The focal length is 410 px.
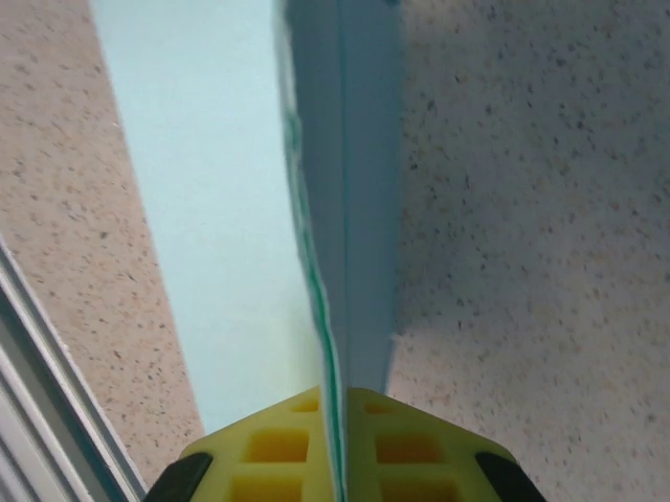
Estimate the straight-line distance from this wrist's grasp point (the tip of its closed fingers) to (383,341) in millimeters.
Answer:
125

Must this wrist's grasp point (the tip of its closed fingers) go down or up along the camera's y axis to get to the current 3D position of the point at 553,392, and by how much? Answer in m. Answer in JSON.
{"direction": "down", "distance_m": 0.036}

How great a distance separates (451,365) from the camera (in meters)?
0.21

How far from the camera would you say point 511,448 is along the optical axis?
0.22 m

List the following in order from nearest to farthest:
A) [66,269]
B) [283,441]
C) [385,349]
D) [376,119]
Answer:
[283,441] < [376,119] < [385,349] < [66,269]

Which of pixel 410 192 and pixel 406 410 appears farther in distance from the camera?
pixel 410 192

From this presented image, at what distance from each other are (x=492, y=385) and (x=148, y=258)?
0.20m

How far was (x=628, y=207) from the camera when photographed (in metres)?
0.19

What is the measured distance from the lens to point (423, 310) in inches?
8.32

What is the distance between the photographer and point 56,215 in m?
0.24

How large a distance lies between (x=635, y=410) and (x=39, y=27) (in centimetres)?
36.7

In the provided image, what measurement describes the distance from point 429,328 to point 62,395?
0.24 metres

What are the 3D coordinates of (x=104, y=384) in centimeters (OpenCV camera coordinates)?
(-14.5, 8.0, 25.3)

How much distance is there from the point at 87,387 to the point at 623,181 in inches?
12.55

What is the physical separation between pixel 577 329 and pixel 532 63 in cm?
12.8

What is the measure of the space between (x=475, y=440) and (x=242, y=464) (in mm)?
37

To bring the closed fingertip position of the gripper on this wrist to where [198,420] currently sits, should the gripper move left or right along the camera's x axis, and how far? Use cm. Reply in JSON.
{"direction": "left", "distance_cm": 8.5}

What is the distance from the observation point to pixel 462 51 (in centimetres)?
18.5

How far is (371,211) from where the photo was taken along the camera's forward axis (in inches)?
7.84

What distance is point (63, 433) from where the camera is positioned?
0.888 feet

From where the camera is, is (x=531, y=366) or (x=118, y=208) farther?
(x=118, y=208)

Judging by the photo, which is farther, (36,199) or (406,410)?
(36,199)

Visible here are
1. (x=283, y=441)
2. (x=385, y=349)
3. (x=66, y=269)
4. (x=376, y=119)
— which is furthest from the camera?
(x=66, y=269)

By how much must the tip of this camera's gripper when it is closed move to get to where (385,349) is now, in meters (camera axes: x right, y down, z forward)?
(0.025, 0.016, 0.124)

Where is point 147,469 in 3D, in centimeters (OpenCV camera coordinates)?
(-12.1, 13.7, 26.0)

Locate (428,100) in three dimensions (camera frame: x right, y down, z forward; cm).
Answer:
(4.3, -7.3, 19.2)

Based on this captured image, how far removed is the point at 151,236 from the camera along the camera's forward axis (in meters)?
0.23
